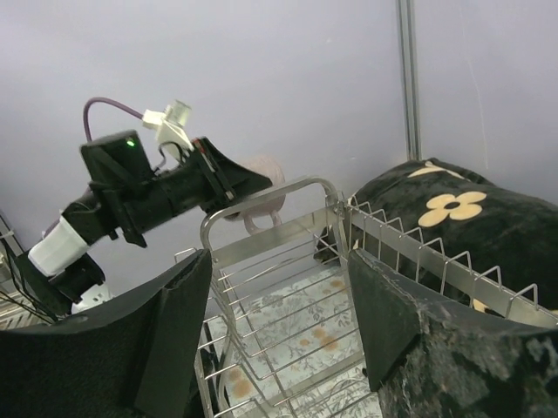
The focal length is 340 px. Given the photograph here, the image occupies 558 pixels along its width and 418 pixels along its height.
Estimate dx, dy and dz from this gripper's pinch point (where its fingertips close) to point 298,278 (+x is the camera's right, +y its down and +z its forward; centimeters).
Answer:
(4.7, 16.6, 81.6)

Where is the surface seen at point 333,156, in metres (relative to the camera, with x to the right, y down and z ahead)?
(0.138, -0.153, 0.918)

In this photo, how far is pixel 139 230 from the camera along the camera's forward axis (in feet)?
1.35

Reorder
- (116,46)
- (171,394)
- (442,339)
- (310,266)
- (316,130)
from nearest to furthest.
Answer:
(442,339)
(171,394)
(116,46)
(316,130)
(310,266)

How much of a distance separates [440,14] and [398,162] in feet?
1.26

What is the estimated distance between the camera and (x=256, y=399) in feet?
2.09

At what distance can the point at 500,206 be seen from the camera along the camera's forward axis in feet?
1.88

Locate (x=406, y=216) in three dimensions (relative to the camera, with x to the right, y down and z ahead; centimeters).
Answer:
(24.4, 0.7, 66.7)

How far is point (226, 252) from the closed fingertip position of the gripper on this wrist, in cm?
30.9

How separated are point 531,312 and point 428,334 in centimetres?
22.8

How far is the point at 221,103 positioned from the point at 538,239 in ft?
2.13

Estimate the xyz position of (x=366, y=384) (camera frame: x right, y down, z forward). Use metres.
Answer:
(0.156, 0.318, 0.627)

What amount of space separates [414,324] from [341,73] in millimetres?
862

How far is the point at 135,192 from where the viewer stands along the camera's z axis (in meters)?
0.40

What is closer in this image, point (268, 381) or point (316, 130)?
point (268, 381)

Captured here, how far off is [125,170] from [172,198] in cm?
6.2

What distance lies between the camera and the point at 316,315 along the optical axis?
81.9 centimetres

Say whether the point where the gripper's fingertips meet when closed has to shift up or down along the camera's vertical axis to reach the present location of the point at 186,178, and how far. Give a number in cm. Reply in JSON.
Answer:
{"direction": "up", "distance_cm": 6.3}

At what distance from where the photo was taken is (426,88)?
0.88 meters

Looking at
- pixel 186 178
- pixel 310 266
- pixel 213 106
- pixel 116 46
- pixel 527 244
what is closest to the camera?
pixel 186 178

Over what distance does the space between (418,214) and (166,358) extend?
0.63 meters

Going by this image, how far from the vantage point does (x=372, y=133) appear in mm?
937

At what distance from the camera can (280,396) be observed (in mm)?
642

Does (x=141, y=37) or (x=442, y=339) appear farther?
(x=141, y=37)

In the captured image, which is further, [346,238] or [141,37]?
[141,37]

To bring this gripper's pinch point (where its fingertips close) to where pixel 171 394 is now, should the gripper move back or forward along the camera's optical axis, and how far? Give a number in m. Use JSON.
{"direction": "back", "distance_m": 0.051}

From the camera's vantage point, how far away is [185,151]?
0.45m
